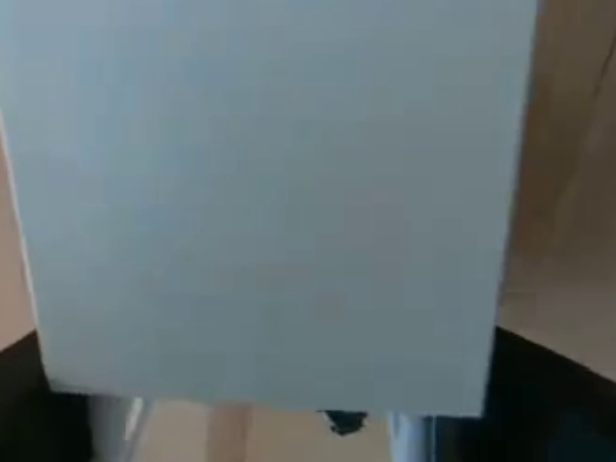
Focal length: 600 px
**Question:** Looking at this photo, what's the depth of the spot at pixel [200, 379]? In centimeters, please. Return JSON.
**Answer:** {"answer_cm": 6.7}

**Question:** Camera-to-spot at pixel [585, 331] range? In centimeters, please. Return JSON.
**Answer:** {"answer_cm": 12.3}

**Question:** Of the spot at pixel [322, 437] and the spot at pixel [6, 409], which sits deeper in the scene? Return JSON.
**Answer:** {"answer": "spot at pixel [322, 437]"}

**Question:** Tell me the distance from the viewpoint to the spot at pixel [113, 189]. In centimeters, please. Return JSON.
**Answer:** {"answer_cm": 5.9}

**Question:** Tell me the distance between the spot at pixel [322, 437] and the spot at pixel [98, 353]. In centimeters, please. Return JSON.
**Answer:** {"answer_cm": 8.0}

**Question:** Estimate how far from the lens the spot at pixel [313, 320] is. In centimeters, please. Return JSON.
**Answer:** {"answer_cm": 6.5}

**Question:** Please verify whether the lens is less than 5 cm from the spot at pixel [98, 353]. Return JSON.
**Answer:** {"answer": false}

